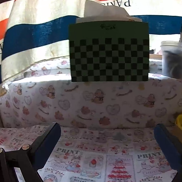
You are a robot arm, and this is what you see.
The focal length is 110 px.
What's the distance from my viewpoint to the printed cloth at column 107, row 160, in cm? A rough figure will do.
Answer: Roughly 18 cm from the viewpoint.
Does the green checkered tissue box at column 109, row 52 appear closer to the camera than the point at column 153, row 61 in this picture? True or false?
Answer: true
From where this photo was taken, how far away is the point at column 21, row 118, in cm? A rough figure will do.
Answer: The depth is 34 cm.
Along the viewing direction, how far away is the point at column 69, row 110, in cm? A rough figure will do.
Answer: Roughly 29 cm from the viewpoint.
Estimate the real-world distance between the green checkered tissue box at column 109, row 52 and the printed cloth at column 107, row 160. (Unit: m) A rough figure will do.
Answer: About 0.22 m apart.
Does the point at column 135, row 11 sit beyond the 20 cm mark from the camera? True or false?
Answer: true
